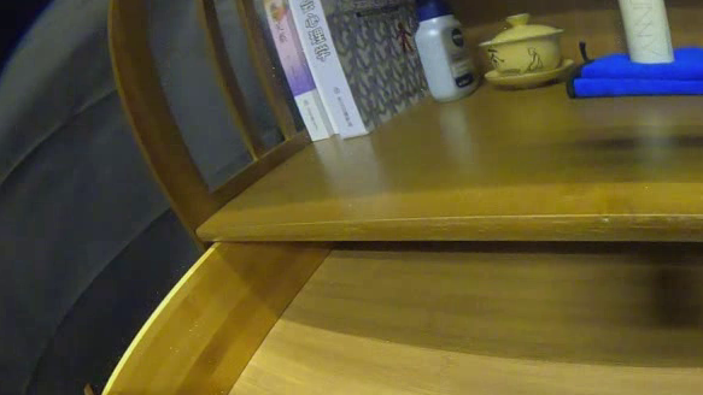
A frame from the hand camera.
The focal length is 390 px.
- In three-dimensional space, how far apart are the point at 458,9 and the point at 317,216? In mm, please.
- 384mm.
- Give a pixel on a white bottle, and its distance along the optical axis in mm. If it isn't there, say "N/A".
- 446,52, 361mm
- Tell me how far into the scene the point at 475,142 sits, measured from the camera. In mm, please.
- 247mm.
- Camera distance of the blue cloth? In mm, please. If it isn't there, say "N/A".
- 221mm.
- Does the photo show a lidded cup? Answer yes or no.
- Yes.
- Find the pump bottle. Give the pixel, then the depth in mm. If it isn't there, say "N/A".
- N/A
